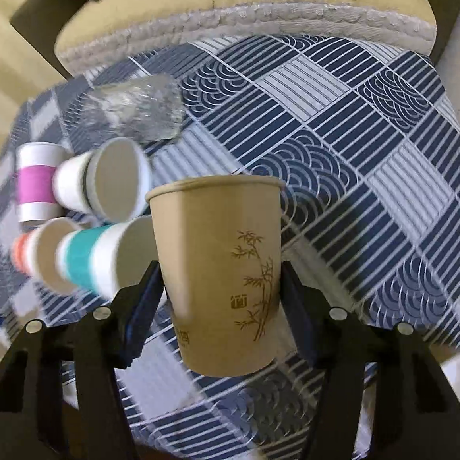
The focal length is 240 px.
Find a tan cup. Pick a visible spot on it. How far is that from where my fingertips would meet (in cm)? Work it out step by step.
Where the fingertips would meet: at (220, 274), depth ≈ 12.9 cm
Tan cup: at (215, 227), depth ≈ 8.9 cm
Ahead = object depth - fingertip depth = 8.9 - 12.9 = -4.0 cm
Right of the fingertips ≈ -0.2 cm
Down from the fingertips ≈ -2.9 cm
Straight-line distance = √(ahead² + right² + down²) = √((-4.0)² + (-0.2)² + (-2.9)²) = 4.9 cm
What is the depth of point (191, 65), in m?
0.271
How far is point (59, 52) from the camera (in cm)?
57.2
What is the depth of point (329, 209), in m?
0.185
